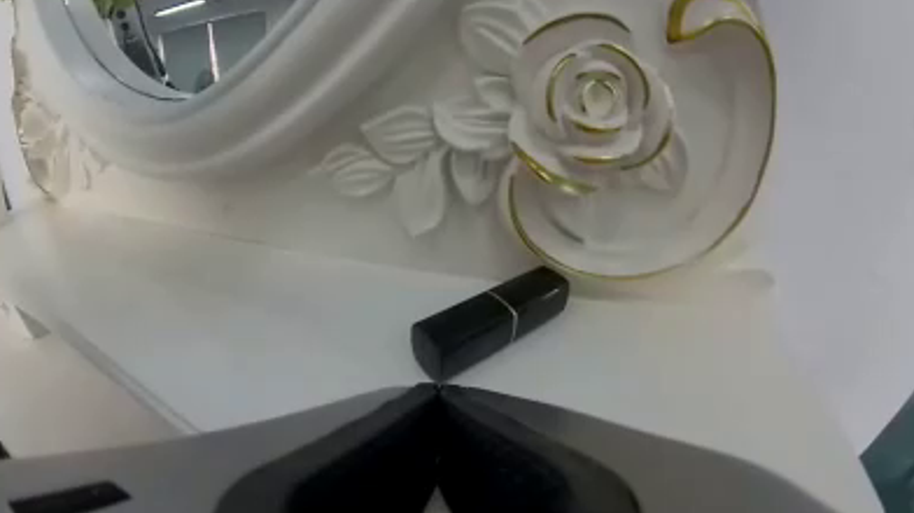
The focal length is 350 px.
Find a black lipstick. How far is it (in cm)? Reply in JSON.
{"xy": [490, 320], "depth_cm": 13.5}
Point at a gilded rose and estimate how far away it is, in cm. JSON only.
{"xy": [600, 103], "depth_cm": 11.7}
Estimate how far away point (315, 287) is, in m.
0.18
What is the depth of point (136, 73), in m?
0.23
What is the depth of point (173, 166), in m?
0.19
